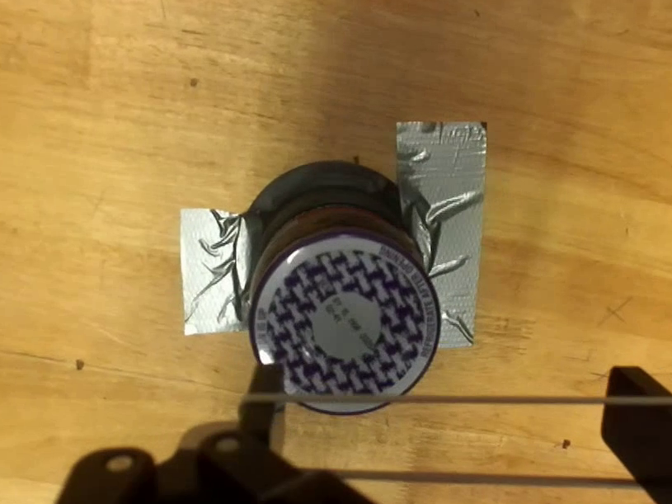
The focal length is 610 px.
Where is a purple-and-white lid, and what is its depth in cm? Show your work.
Location: (346, 308)
Edges: (251, 312), (439, 314)
Size in the image = √((439 - 251)² + (314 - 312)²) = 188 px
True size ≈ 6.3 cm
Depth = focal length · true size / size in the image = 610 · 6.3 / 188 = 20.4 cm
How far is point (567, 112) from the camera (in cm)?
31.7
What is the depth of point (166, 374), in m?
0.35
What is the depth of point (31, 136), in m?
0.31
